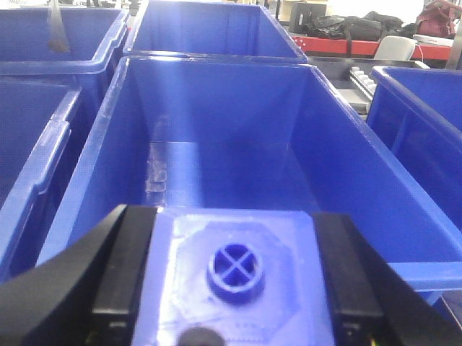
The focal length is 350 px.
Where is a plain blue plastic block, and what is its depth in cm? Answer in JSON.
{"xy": [183, 29], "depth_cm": 102.6}
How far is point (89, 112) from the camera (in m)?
0.531
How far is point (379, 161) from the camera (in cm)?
42.0
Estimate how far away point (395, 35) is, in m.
2.400
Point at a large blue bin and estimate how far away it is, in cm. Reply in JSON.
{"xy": [188, 133], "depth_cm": 68.7}
